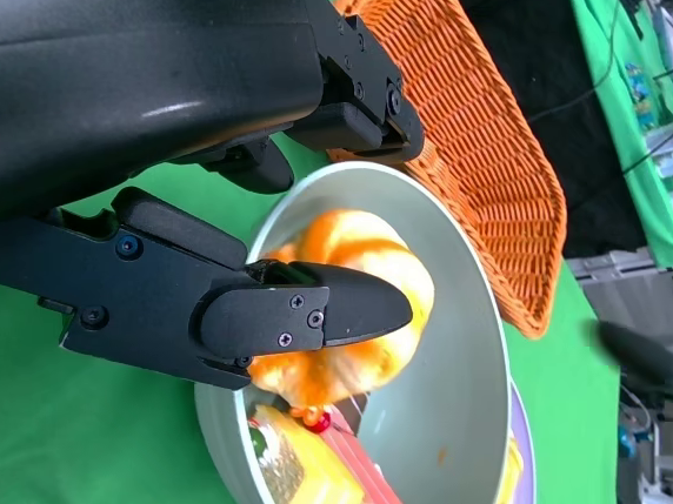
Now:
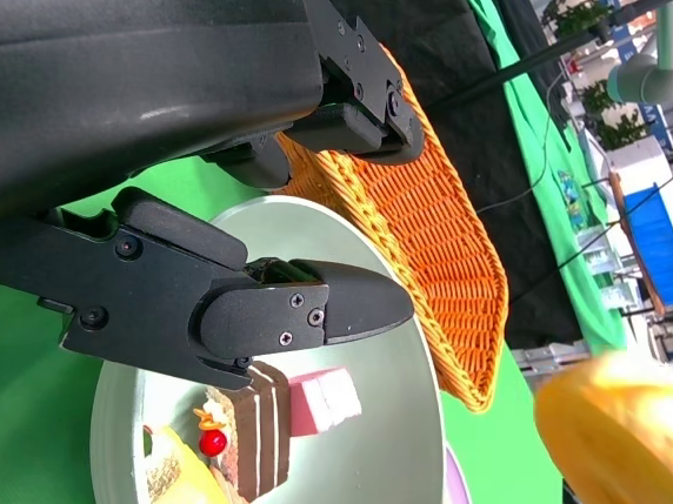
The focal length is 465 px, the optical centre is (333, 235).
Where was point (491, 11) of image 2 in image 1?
out of view
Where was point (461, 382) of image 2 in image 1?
[516, 311]
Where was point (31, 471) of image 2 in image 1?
[122, 420]
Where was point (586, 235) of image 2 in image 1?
[656, 136]
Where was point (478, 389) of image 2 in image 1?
[533, 315]
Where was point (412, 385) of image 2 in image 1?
[465, 320]
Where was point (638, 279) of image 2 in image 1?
out of view
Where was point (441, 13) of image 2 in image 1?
out of view
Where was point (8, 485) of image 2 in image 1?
[106, 432]
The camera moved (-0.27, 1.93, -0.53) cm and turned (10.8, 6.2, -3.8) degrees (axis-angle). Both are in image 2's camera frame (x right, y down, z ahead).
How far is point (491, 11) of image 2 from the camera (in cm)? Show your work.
Match in image 1: out of view, so can't triangulate
Depth by eye ≈ 84.7 cm
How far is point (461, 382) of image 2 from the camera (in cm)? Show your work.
Match in image 1: (516, 311)
Lens distortion: small
With the camera's turn undone = (516, 311) rotated by (-10.8, -6.2, 3.8) degrees = (459, 411)
Parallax in y = 411 − 382 = 29 px
Pixels from centre = 411 − 235 = 176 px
Depth = (focal length × move down − pixels from centre × move ahead) / parallax = (465 × 1.93 − 176 × (-0.53)) / 29 = (897.45 − (-93.28)) / 29 = 990.73 / 29 = 34.2 cm
